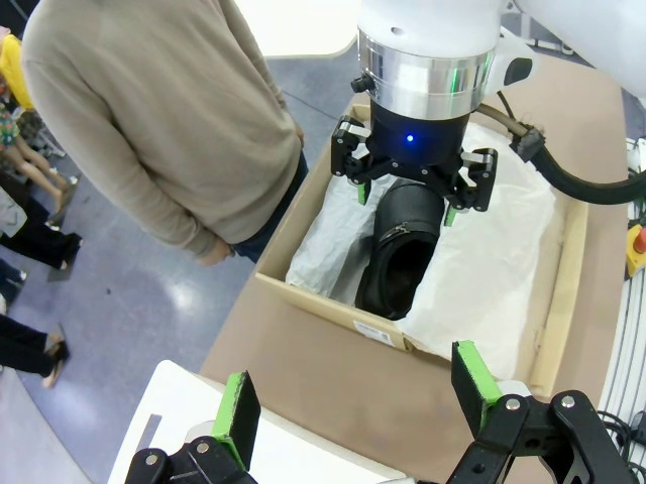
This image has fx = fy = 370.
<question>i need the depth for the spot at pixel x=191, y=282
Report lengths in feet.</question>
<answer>6.3 feet</answer>
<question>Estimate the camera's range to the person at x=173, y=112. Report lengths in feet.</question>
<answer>1.7 feet</answer>
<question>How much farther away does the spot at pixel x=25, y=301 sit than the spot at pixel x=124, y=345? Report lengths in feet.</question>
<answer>1.8 feet</answer>
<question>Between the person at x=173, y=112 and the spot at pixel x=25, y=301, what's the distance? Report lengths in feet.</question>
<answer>10.2 feet</answer>
